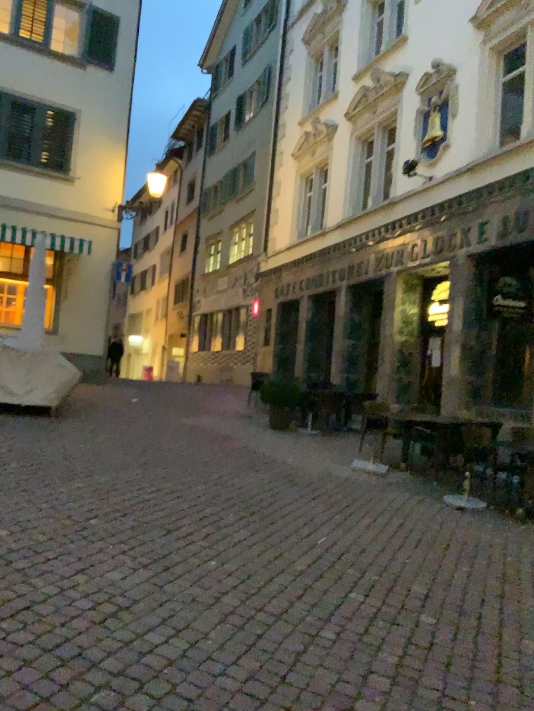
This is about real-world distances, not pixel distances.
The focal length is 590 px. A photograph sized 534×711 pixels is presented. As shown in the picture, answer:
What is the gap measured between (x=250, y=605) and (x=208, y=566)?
51cm

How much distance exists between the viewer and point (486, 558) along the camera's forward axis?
4.44m

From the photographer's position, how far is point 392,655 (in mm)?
2828

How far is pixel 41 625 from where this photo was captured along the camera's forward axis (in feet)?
8.57

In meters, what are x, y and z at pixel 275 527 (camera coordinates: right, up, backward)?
(0.07, -1.38, -4.54)

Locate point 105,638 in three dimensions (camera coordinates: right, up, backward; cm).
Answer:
(-70, -128, -259)

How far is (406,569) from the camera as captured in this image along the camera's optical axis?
400 centimetres

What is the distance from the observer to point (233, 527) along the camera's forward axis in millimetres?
4414

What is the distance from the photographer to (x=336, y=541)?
436 cm

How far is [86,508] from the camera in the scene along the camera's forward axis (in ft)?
14.0

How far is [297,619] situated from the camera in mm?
3074

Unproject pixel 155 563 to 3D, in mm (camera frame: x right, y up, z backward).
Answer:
(-652, -1281, -3502)

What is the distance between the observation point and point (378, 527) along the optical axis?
188 inches

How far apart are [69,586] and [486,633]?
2.27m
